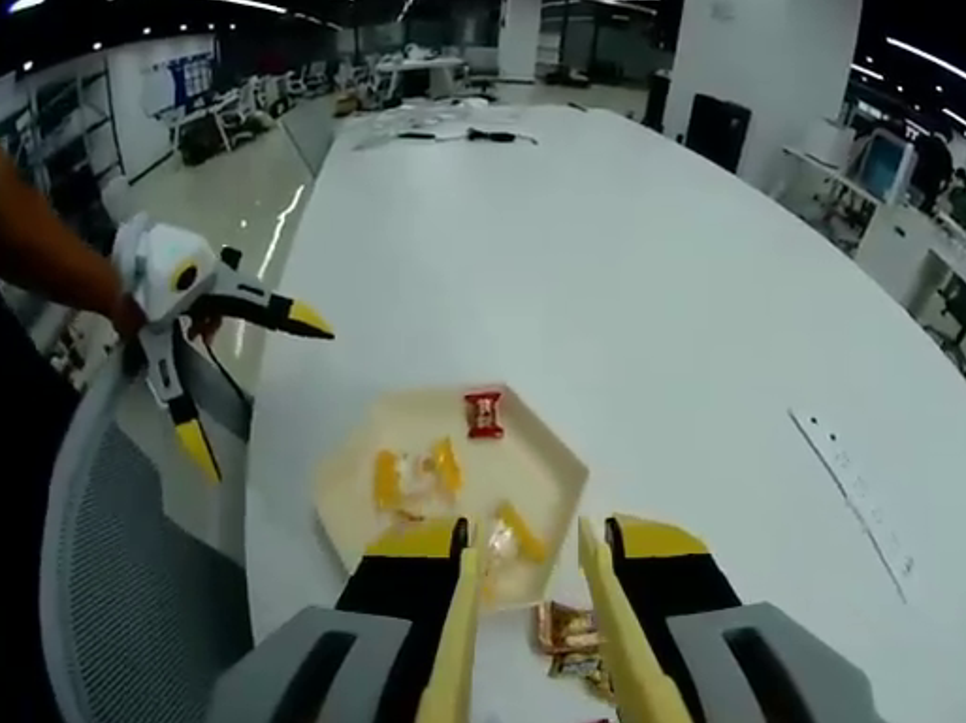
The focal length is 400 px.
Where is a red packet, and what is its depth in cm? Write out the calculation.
Position in the image: (483, 401)
Endpoints: (483, 392), (486, 437)
Apparent size = √((486 − 483)² + (437 − 392)²) = 45 px
Physical size ≈ 4.1 cm
Depth = focal length × physical size / apparent size = 400 × 4.1 / 45 = 36.4 cm
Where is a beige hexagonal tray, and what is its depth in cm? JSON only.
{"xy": [530, 467], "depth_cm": 32.9}
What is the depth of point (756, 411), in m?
0.40
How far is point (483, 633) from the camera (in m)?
0.23
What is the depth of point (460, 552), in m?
0.08
